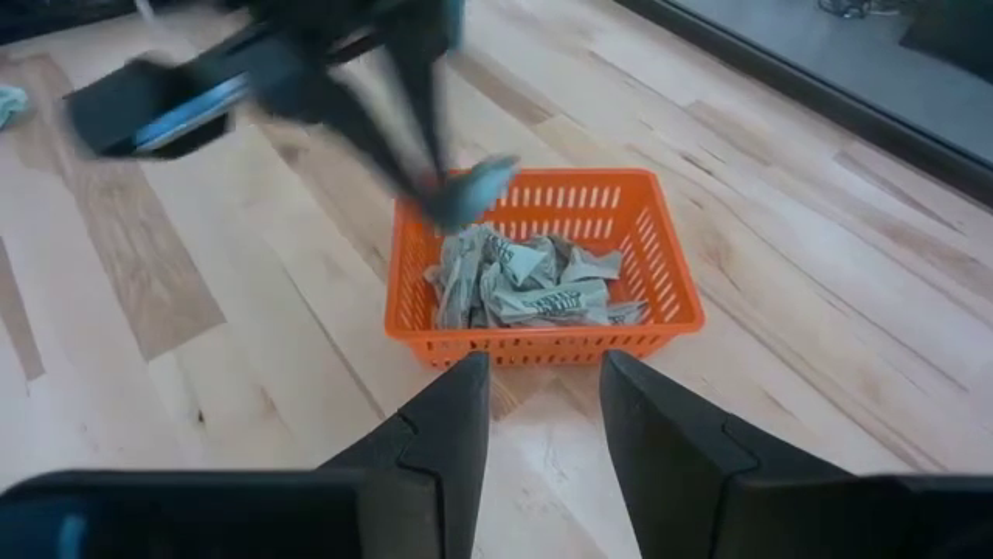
Q1. Which side of centre would the orange bin at <660, 250> appear on in a copy of this photo wrongly mirrored left-to-right twice, right or left?
A1. right

Q2. Would someone who claims the orange bin at <660, 250> lies right of the image centre be mistaken?
A2. no

